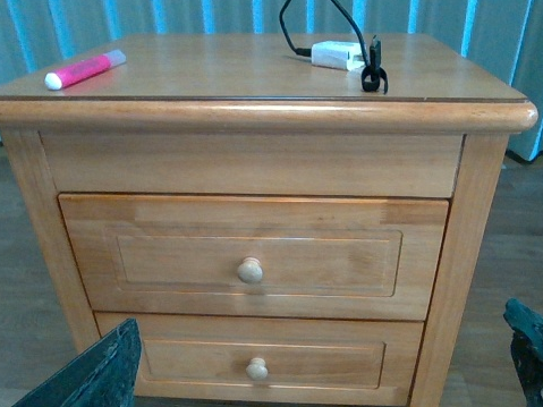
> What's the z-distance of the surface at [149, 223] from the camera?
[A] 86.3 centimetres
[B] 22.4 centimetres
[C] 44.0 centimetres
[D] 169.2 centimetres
C
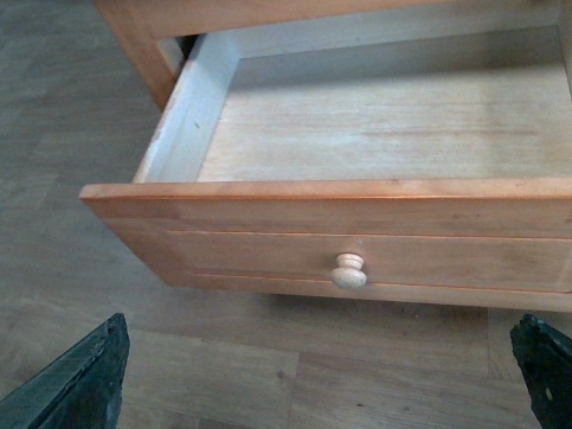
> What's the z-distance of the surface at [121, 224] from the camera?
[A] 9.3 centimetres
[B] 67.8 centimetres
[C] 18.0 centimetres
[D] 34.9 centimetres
D
